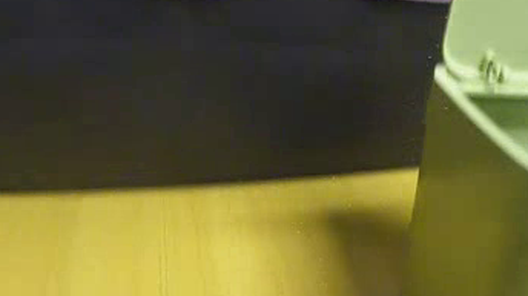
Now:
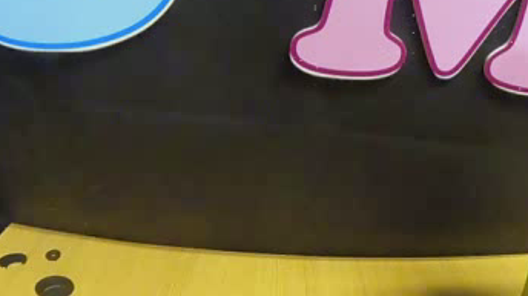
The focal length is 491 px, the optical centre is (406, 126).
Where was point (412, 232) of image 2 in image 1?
[297, 153]
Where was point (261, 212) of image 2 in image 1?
[138, 144]
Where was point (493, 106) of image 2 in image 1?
[370, 11]
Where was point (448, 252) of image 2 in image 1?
[336, 170]
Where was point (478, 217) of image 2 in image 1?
[361, 130]
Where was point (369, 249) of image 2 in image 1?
[255, 175]
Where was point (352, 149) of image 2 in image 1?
[223, 67]
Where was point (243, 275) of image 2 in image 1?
[130, 215]
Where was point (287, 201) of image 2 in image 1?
[163, 130]
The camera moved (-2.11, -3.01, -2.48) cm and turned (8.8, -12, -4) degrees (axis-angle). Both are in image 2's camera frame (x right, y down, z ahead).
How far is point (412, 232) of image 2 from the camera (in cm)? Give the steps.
Match in image 1: (297, 153)
Lens distortion: too large to triangulate
Estimated depth ≈ 60.9 cm
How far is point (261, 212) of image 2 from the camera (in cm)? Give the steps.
Match in image 1: (138, 144)
Lens distortion: too large to triangulate
Estimated depth ≈ 55.0 cm
